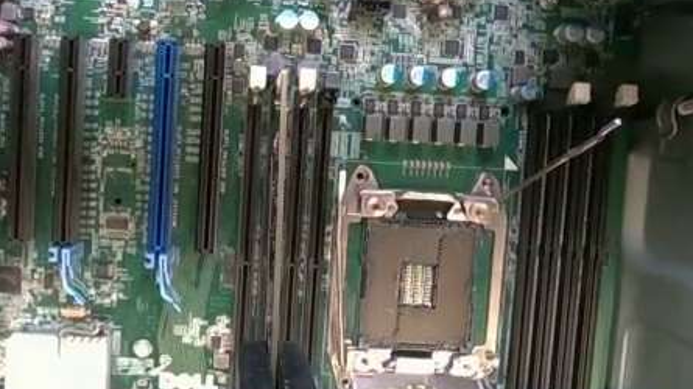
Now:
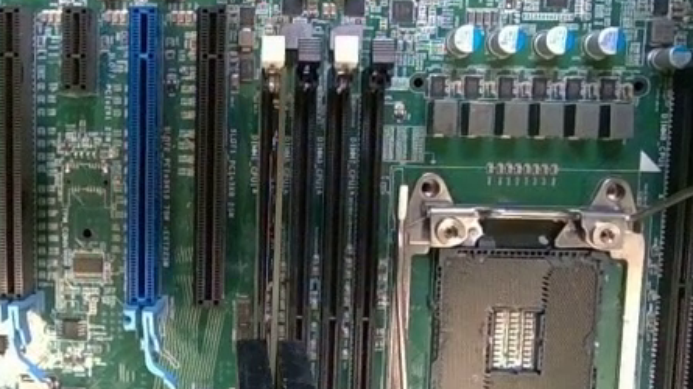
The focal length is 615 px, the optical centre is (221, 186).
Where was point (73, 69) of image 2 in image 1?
[116, 82]
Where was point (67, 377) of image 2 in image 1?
[98, 307]
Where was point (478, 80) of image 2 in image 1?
[397, 102]
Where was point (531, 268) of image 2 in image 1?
[430, 234]
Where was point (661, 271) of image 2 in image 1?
[517, 239]
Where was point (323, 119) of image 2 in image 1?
[290, 125]
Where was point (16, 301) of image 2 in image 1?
[66, 246]
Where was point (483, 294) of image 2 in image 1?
[397, 252]
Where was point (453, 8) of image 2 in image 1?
[382, 52]
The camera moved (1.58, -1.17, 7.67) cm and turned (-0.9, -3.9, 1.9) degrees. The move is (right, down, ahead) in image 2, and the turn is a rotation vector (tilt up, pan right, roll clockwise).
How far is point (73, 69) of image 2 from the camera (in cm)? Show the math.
Same point in image 1: (116, 82)
Lens distortion: small
With the camera's turn undone = (116, 82) rotated by (0.9, 3.9, -1.9) degrees = (155, 76)
Disparity in x = 155 − 73 = 82 px
Pixels from centre = 155 − 221 = -66 px
Depth = (focal length × move right − pixels from centre × move ahead) ÷ disparity = (615 × 1.58 − (-66) × 7.67) ÷ 82 = (971.7 − (-506.22)) ÷ 82 = 1477.92 ÷ 82 = 18.0 cm
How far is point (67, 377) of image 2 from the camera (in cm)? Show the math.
Same point in image 1: (98, 307)
Lens distortion: small
With the camera's turn undone = (98, 307) rotated by (0.9, 3.9, -1.9) degrees = (145, 299)
Disparity in x = 145 − 67 = 78 px
Pixels from centre = 145 − 221 = -76 px
Depth = (focal length × move right − pixels from centre × move ahead) ÷ disparity = (615 × 1.58 − (-76) × 7.67) ÷ 78 = (971.7 − (-582.92)) ÷ 78 = 1554.62 ÷ 78 = 19.9 cm
